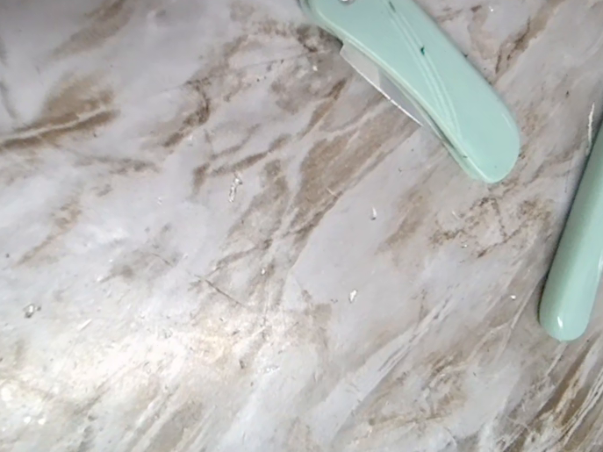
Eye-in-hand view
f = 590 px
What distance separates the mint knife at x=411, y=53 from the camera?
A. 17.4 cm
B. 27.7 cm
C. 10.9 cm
A. 17.4 cm
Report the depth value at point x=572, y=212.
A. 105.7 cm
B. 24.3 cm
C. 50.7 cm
B. 24.3 cm
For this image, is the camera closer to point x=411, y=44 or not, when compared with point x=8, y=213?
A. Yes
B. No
B. No
